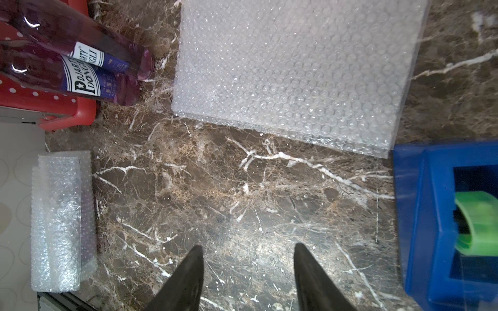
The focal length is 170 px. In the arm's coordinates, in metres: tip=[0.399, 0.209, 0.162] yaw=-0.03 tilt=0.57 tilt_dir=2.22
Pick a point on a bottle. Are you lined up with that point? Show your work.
Bottle: pixel (47, 21)
Where the gripper would land: (290, 191)
Offset right in the image ≈ -0.245 m
Offset up in the image ≈ 0.183 m
Image right, in the arm's axes = (cos(yaw), sin(yaw)) = (cos(-0.03), sin(-0.03)) = (1.000, -0.030)
Image up, in the arm's axes = (-sin(yaw), cos(yaw)) = (0.030, 1.000)
Move = offset right · image right + offset up · image up = -0.245 · (1.000, -0.030) + 0.183 · (0.030, 1.000) = (-0.240, 0.190) m
Target = tip + move = (0.399, 0.209) + (-0.240, 0.190) = (0.159, 0.399) m
Distance to move = √((-0.240)² + 0.190²) = 0.306 m
Lined up (within 0.02 m)? 0.306 ≥ 0.02, so no
